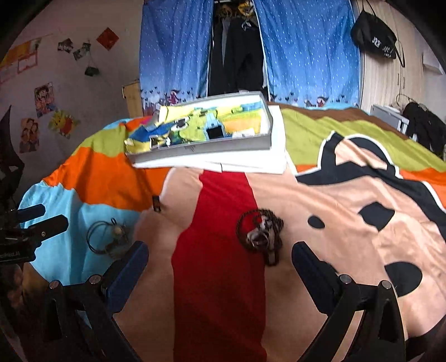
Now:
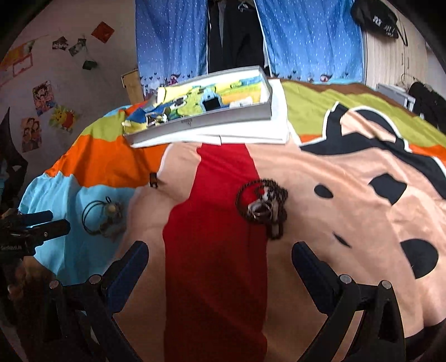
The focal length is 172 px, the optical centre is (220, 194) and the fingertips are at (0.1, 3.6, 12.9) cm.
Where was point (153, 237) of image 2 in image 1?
[160, 261]
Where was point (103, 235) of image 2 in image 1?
[108, 255]
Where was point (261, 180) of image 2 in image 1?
[259, 209]
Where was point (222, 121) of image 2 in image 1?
[224, 149]
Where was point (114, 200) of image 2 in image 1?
[119, 222]
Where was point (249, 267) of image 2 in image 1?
[249, 291]
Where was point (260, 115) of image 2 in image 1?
[260, 145]
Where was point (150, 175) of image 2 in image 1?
[153, 197]
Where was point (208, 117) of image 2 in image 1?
[210, 144]
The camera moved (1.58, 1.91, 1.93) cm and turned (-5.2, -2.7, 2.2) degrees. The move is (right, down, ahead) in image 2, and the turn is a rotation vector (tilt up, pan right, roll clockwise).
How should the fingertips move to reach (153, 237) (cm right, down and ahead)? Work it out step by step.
In image 1: (160, 261)
Lens distortion: large, but it mostly cancels out here
Corrected for the turn = (160, 261) rotated by (5.2, 2.7, -2.2) degrees = (173, 245)
Disparity in x = 173 - 153 = 20 px
Pixels from centre = 173 - 220 = -47 px
Depth = (focal length * move right - pixels from centre * move ahead) / disparity = (172 * 1.58 - (-47) * 1.93) / 20 = (271.76 - (-90.71)) / 20 = 362.47 / 20 = 18.1 cm
Right of the camera ~ -7.6 cm
Down from the camera ~ 4.9 cm
From the fingertips = (right, down, depth) - fingertips = (-7.6, 4.9, 18.1) - (0.1, 3.6, 12.9) = (-7.7, 1.3, 5.2) cm
Would closing now pinch that exact spot? no
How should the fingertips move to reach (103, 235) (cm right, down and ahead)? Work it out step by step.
In image 1: (108, 255)
Lens distortion: too large to triangulate
Depth ~ 19.7 cm
Right of the camera ~ -16.6 cm
Down from the camera ~ 6.0 cm
From the fingertips = (right, down, depth) - fingertips = (-16.6, 6.0, 19.7) - (0.1, 3.6, 12.9) = (-16.7, 2.4, 6.8) cm
Would closing now pinch that exact spot? no
